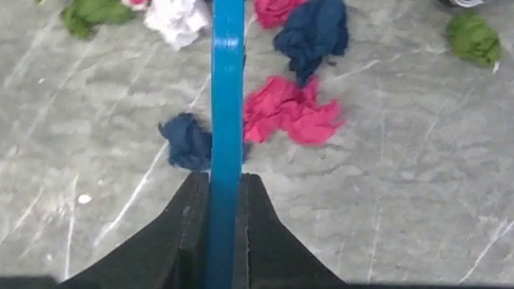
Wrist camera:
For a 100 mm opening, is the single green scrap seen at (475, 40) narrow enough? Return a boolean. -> True
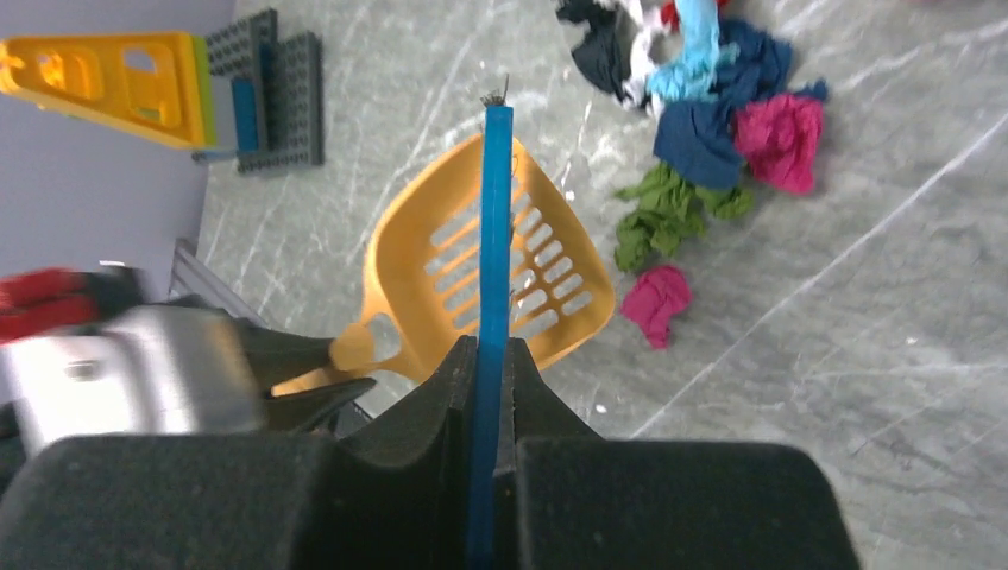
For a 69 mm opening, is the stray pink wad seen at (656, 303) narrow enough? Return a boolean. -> True
